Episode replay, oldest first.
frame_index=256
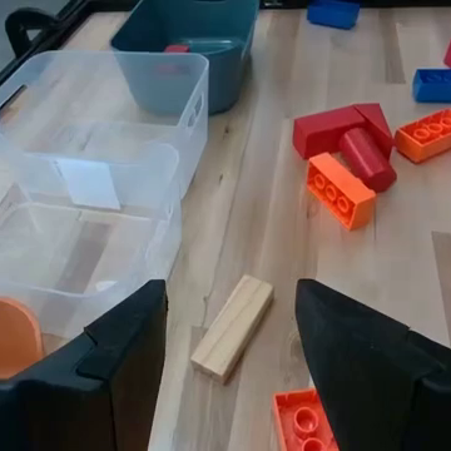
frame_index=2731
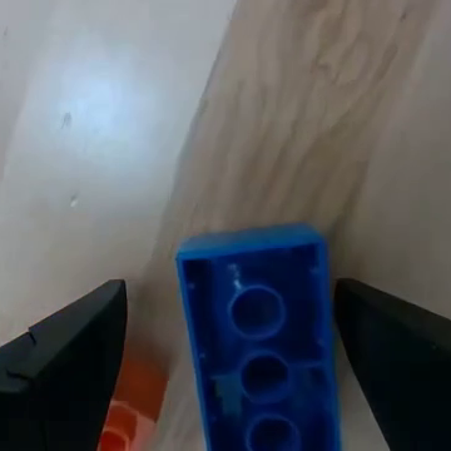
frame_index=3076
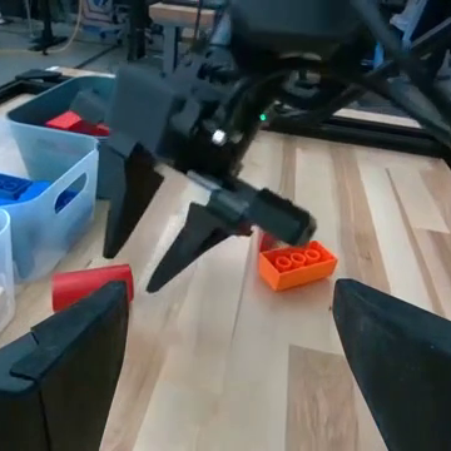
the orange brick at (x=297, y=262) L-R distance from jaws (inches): right: 3.2
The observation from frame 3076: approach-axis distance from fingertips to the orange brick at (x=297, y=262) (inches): 9.1
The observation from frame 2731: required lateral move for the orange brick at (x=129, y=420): left
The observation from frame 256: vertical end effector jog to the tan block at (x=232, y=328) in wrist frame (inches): down: 4.0
